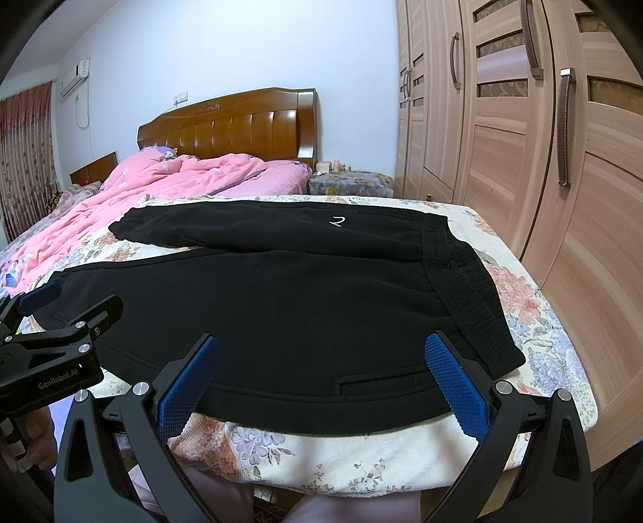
Farther one, the surface at 271,135 or the surface at 207,464? Reply in plain English. Answer: That's the surface at 271,135.
Farther one, the surface at 242,305 or the surface at 191,149? Reply in plain English. Answer: That's the surface at 191,149.
Farther one, the surface at 431,108 or the surface at 485,230? Reply in plain English. Answer: That's the surface at 431,108.
please estimate depth for the surface at 359,88
Use centimetres. Reply in plain English. Answer: 148.8 cm.
